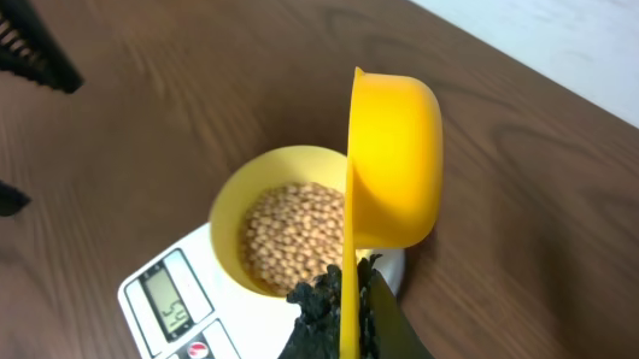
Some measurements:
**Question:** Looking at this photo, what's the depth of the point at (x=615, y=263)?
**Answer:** 31.1 cm.

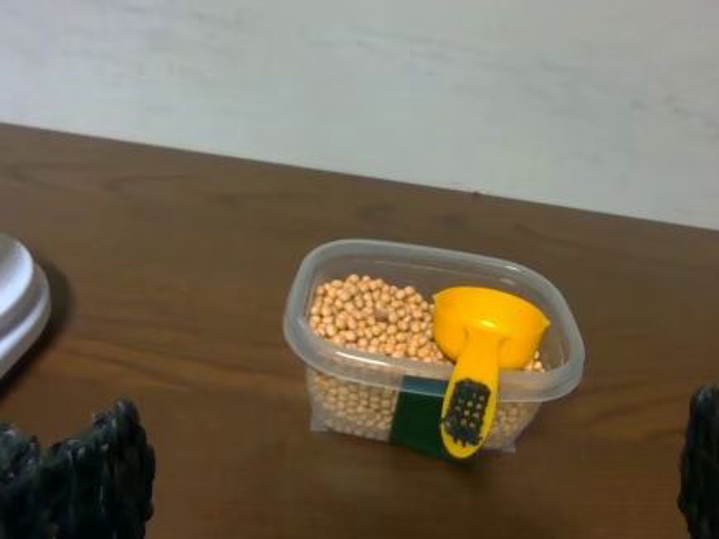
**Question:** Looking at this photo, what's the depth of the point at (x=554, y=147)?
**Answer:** 59.3 cm.

